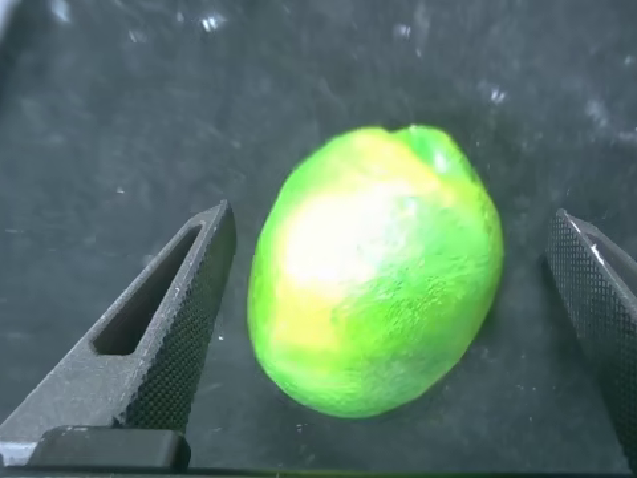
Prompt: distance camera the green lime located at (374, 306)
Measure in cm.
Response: Roughly 8.6 cm.

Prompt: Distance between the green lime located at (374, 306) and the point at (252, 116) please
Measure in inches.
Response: Roughly 3.4 in.

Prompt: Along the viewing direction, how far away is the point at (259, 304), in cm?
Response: Roughly 10.2 cm.

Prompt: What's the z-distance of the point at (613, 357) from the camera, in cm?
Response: Roughly 8.7 cm.

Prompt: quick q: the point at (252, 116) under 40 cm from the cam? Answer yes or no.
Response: Yes.

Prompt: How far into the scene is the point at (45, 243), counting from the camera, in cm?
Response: Roughly 16.2 cm.

